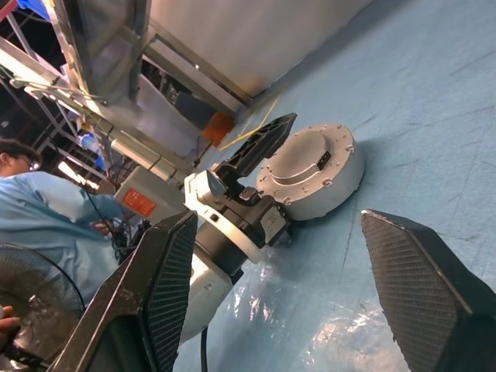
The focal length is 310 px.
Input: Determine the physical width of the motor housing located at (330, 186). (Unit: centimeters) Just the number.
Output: 8.2
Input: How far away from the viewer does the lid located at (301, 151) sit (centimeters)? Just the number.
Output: 26.9
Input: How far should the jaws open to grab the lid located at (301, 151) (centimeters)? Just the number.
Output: 8.3
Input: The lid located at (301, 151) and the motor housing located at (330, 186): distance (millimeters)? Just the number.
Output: 50
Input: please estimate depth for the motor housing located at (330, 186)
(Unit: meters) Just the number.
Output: 0.233
